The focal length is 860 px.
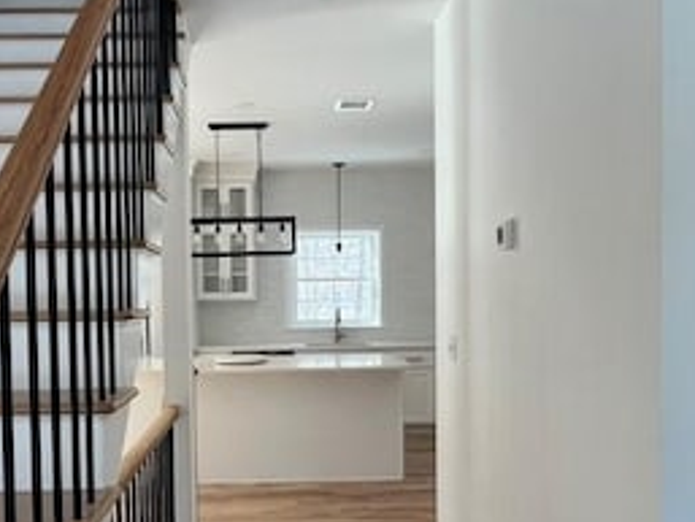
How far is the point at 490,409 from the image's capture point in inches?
124

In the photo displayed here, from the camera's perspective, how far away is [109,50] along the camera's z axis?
2.16 metres

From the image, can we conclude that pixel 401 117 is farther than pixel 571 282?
Yes

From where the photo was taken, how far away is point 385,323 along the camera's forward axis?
876 centimetres

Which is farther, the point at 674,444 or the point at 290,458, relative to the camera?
the point at 290,458

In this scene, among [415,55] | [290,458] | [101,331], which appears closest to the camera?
[101,331]

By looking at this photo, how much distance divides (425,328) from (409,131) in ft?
8.58

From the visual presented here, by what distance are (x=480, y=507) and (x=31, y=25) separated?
2784 mm

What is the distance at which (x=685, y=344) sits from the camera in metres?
1.75

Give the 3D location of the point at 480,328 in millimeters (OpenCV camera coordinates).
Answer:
(495, 267, 3331)

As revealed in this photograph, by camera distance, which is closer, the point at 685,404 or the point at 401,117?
the point at 685,404

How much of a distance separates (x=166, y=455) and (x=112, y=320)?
163cm

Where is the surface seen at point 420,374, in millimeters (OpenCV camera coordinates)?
(696, 1141, 8531)

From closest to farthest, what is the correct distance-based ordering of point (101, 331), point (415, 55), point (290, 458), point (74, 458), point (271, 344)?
1. point (74, 458)
2. point (101, 331)
3. point (415, 55)
4. point (290, 458)
5. point (271, 344)

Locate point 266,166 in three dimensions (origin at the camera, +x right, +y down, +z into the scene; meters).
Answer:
(-0.83, -0.92, 8.55)

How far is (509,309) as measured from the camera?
9.50 ft

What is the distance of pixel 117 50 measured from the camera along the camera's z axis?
2287 millimetres

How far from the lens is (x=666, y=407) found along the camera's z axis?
175cm

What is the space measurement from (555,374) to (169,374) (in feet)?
6.76

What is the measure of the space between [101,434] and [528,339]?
55.6 inches

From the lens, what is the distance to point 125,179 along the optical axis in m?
2.34

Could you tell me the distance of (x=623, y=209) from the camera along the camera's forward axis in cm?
197

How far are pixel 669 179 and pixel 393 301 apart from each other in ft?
23.1
